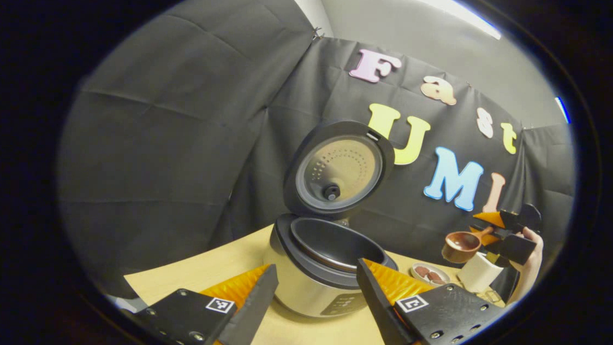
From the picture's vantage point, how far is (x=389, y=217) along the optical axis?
80.0cm

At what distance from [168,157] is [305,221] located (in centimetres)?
57.5

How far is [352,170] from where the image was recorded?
401 mm

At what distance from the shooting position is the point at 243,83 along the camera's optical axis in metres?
0.69

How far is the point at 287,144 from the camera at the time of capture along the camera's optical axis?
2.954ft

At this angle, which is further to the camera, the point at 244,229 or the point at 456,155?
the point at 244,229

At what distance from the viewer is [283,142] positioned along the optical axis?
2.962ft

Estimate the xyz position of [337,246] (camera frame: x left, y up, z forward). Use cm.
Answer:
(-7.7, -21.4, 40.5)

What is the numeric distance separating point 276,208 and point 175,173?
55.8 cm

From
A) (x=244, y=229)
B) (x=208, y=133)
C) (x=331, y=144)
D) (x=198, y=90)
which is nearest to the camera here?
(x=331, y=144)

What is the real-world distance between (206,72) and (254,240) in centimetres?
72.4

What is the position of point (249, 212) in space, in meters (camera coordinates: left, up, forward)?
(0.329, -0.256, 0.940)

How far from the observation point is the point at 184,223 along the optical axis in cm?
62.2

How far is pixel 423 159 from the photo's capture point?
0.75m

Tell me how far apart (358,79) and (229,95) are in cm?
70.1

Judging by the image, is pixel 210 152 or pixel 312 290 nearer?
pixel 312 290

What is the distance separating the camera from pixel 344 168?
39.2 cm

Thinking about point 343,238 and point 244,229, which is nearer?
point 343,238

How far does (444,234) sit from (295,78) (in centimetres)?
136.0

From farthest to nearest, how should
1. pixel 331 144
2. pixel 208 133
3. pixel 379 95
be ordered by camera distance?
1. pixel 379 95
2. pixel 208 133
3. pixel 331 144

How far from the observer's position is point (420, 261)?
692 mm

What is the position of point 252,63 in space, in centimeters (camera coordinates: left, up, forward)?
(27.3, 60.7, 67.0)

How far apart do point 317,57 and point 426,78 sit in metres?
0.70
